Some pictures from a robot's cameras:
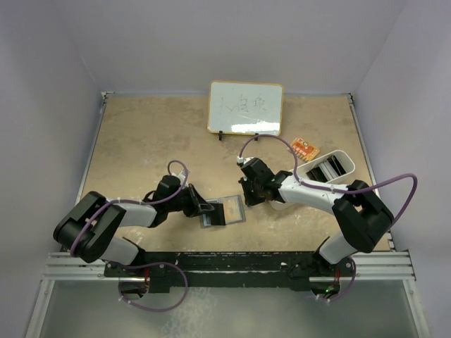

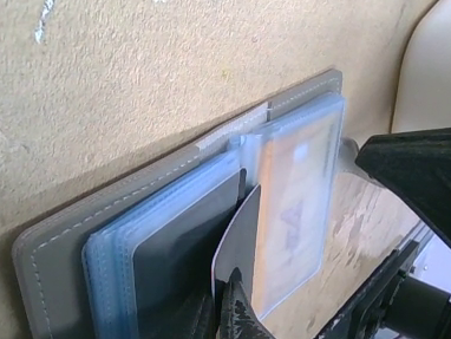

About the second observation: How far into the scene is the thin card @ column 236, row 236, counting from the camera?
15.2 cm
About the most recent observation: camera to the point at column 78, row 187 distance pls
11.0 cm
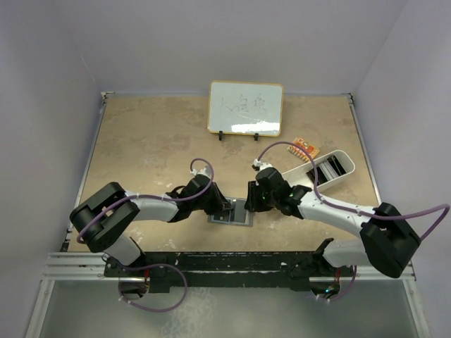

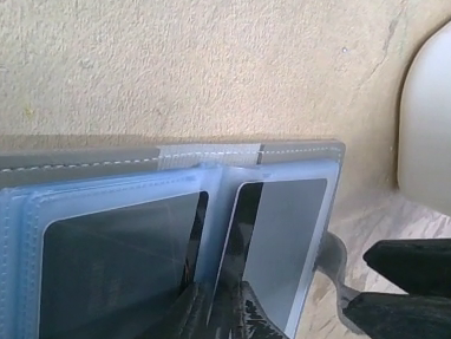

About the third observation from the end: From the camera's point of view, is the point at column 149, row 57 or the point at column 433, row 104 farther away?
the point at column 433, row 104
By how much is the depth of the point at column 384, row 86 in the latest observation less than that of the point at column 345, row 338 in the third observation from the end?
20.1 cm
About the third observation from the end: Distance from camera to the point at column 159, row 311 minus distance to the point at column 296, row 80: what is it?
-5.2 cm
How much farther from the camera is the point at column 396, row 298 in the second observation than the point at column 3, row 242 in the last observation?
36.6 cm
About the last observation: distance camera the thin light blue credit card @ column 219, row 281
16.1 cm
